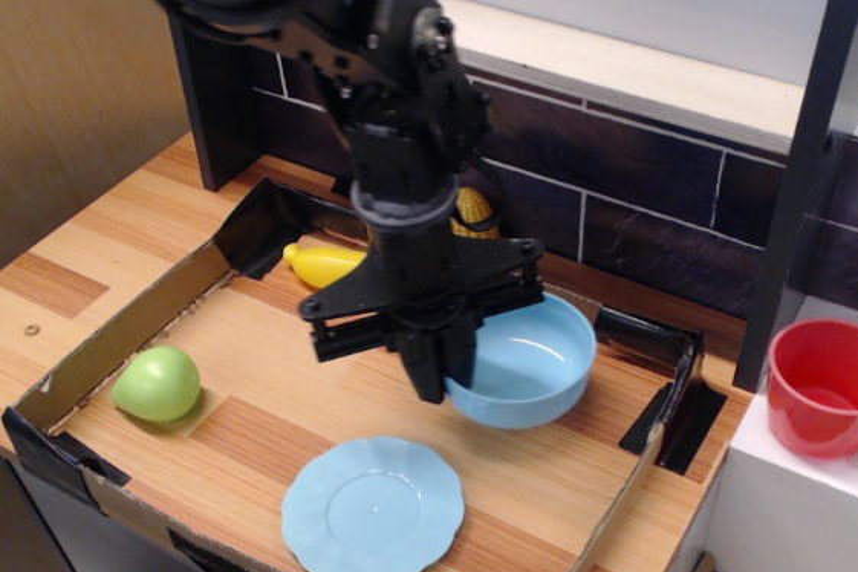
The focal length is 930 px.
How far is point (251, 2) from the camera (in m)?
0.22
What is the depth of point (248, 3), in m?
0.22
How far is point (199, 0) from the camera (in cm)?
22.0
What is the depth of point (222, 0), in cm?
21.7
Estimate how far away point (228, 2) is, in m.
0.22
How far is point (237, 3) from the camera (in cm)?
21.7
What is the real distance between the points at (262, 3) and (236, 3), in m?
0.006
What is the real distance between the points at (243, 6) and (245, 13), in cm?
0.4
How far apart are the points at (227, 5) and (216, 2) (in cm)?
0.3
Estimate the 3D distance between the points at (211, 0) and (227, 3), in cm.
0.4
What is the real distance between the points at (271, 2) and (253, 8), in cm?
0.5
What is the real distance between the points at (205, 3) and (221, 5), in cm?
0.5
